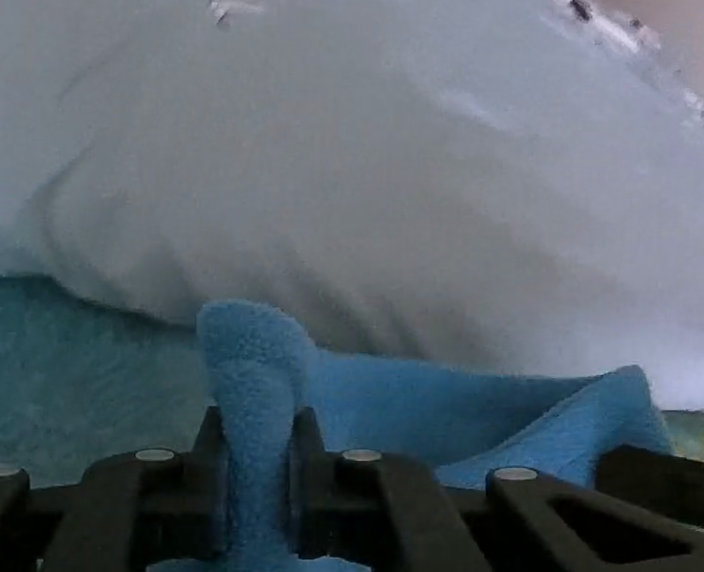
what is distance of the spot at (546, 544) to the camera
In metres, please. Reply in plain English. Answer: The estimated depth of the spot at (546, 544) from the camera is 0.078 m.
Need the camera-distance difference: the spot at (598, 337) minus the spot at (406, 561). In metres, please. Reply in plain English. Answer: Behind the spot at (406, 561), at a greater camera distance, sits the spot at (598, 337), by 0.306 m.
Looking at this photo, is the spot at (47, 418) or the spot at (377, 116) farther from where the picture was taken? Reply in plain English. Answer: Seen from the camera, of the spot at (47, 418) and the spot at (377, 116) the further one is the spot at (377, 116).
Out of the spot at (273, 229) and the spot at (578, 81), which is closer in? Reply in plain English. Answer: In this photo, of the spot at (273, 229) and the spot at (578, 81), the one closer to the camera is the spot at (273, 229).
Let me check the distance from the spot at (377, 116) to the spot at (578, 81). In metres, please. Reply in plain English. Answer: A string stretched from the spot at (377, 116) to the spot at (578, 81) would measure 0.403 m.
